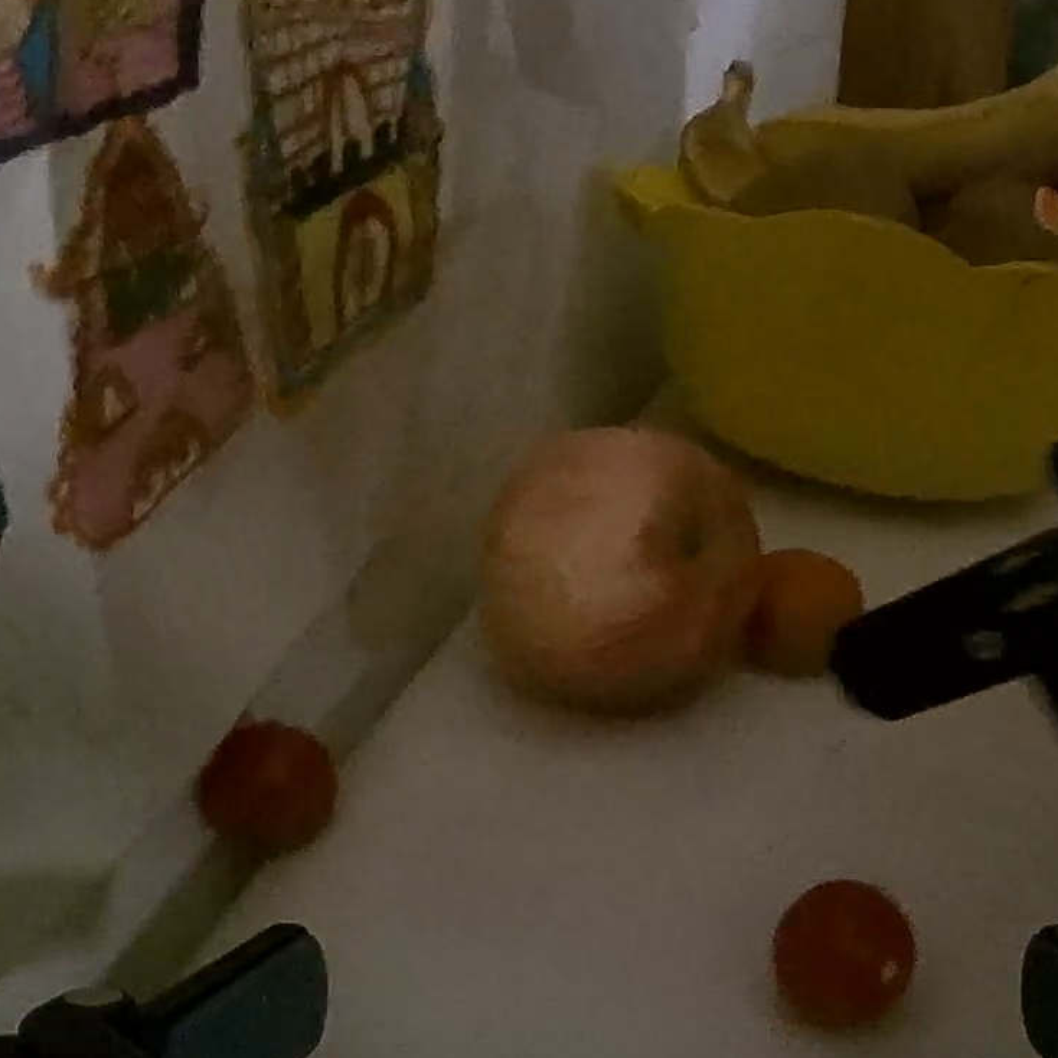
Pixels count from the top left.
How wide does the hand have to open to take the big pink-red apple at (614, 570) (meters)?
0.064
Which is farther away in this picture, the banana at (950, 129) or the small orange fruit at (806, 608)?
banana
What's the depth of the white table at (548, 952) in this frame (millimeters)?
190
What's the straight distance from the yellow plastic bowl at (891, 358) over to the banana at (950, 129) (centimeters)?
9.6
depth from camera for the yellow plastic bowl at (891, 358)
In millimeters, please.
307
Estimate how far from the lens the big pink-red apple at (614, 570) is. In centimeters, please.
22.3
